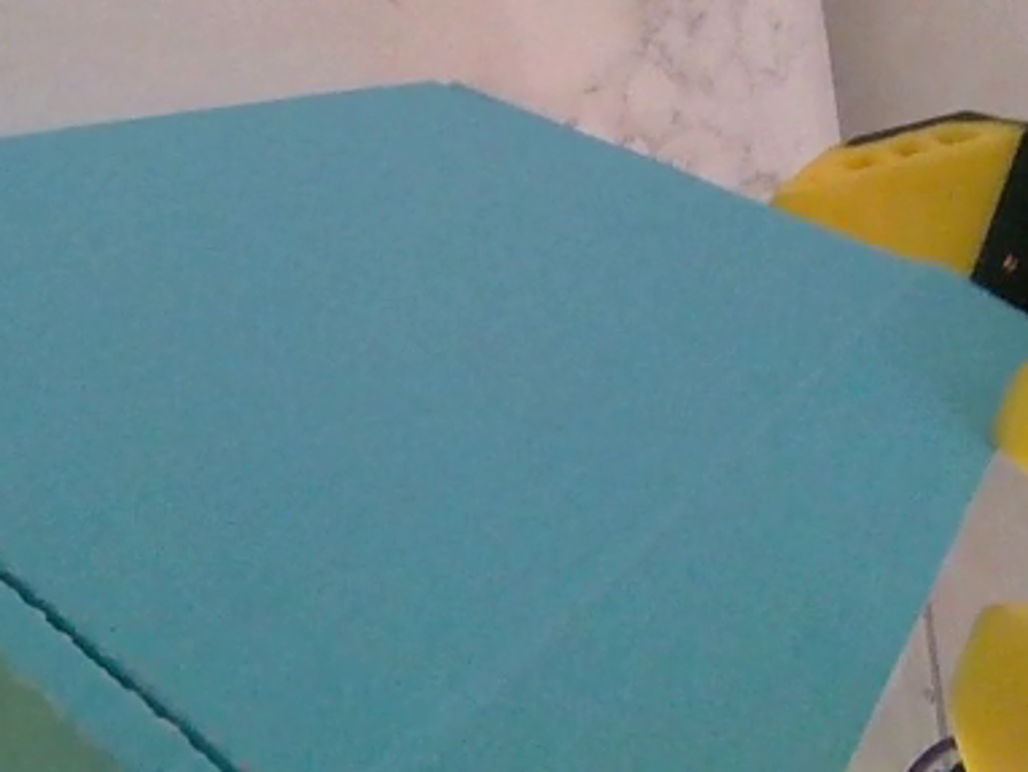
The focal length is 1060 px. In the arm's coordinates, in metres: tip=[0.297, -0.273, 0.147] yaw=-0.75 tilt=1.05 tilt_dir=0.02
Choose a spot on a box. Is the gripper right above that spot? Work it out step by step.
Box: pixel (370, 412)
Where the gripper would land: (429, 654)
Offset right in the image ≈ 0.011 m, after correcting for the viewing angle (in raw pixels, the point is left of the landing spot)
Offset up in the image ≈ 0.022 m
Image right, in the arm's axes = (cos(yaw), sin(yaw)) = (cos(-0.75), sin(-0.75)) = (0.732, -0.682)
Image up, in the arm's axes = (-sin(yaw), cos(yaw)) = (0.682, 0.732)
Move = offset right × image right + offset up × image up = 0.011 × (0.732, -0.682) + 0.022 × (0.682, 0.732) = (0.023, 0.009) m
New position = tip + move = (0.297, -0.273) + (0.023, 0.009) = (0.320, -0.264) m
Length of the move = √(0.023² + 0.009²) = 0.025 m
Lined up (within 0.02 m)? 0.025 ≥ 0.02, so no
